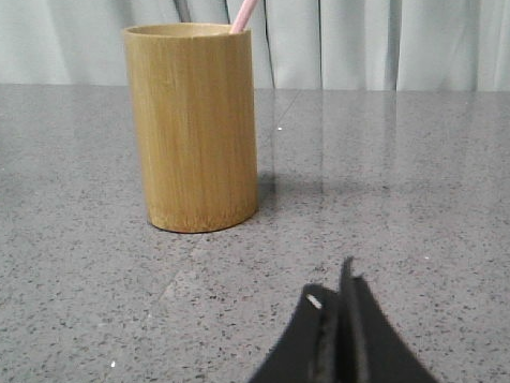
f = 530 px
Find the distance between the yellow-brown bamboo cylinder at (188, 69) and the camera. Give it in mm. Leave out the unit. 318
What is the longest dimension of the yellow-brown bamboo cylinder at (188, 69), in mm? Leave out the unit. 149
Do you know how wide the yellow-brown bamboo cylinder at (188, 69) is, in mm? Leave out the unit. 76
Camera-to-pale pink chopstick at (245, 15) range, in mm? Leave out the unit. 336
